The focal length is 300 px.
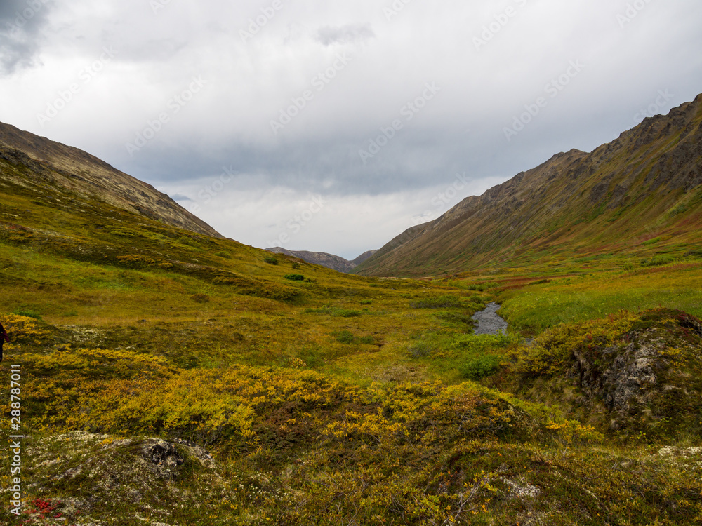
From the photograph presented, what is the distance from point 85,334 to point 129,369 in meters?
6.82

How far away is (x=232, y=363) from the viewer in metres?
23.7

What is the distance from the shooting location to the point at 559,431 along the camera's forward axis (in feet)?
40.1

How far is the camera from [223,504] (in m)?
8.99

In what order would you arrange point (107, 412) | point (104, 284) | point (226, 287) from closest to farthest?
point (107, 412)
point (104, 284)
point (226, 287)

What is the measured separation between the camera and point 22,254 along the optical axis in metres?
41.3

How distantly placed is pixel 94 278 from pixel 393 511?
48.5m

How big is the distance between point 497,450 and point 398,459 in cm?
368

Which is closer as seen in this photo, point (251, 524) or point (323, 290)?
point (251, 524)

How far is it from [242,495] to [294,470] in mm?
2482

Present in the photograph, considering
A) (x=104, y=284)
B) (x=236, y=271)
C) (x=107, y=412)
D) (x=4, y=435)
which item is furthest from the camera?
(x=236, y=271)

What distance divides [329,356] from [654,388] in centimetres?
2250

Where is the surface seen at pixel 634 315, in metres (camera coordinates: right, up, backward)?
(16.97, -3.13, -17.95)

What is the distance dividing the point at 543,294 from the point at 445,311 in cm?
1521

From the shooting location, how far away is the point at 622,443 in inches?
471

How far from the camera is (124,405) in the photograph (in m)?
14.4

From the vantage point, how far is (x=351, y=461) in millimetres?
12078

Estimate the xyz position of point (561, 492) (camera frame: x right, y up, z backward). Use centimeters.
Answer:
(549, -600, -782)

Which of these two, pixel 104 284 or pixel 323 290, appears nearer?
pixel 104 284

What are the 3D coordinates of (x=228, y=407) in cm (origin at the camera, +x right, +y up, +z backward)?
(-643, -757, -1573)

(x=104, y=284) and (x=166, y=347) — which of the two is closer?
(x=166, y=347)

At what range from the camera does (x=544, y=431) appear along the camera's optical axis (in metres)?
12.3

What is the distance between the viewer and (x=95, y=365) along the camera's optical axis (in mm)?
18438
